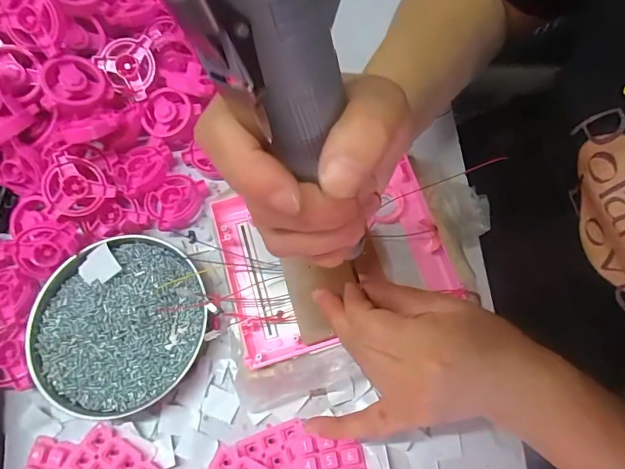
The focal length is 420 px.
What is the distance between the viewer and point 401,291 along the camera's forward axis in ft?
0.900

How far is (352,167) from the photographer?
0.148 metres

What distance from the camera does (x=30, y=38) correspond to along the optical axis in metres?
0.363

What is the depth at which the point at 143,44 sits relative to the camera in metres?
0.386

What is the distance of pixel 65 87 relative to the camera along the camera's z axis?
365mm

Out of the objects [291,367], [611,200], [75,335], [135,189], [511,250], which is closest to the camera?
[611,200]

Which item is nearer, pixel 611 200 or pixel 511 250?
pixel 611 200

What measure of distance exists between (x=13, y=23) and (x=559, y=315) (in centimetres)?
63.5

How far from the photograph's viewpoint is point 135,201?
37.5 cm

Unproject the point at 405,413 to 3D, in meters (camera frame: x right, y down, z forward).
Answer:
(0.055, 0.105, 0.248)

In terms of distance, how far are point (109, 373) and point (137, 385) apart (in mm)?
25

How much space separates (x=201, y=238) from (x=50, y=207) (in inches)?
4.83

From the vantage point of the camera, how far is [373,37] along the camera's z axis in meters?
0.546

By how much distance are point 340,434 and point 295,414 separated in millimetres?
76

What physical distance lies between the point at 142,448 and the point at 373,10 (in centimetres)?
52.0

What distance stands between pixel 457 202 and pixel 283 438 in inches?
8.98

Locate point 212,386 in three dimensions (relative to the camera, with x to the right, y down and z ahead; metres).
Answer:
(-0.078, 0.118, 0.332)

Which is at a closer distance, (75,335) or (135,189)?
(75,335)

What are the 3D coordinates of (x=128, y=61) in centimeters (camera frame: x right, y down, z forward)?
(-16.5, -15.5, 38.6)

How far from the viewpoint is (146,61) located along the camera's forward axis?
38.5 centimetres

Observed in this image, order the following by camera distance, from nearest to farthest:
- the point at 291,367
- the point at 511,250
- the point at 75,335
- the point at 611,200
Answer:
1. the point at 611,200
2. the point at 291,367
3. the point at 75,335
4. the point at 511,250

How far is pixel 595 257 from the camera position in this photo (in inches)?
10.65

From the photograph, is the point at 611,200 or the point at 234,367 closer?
the point at 611,200
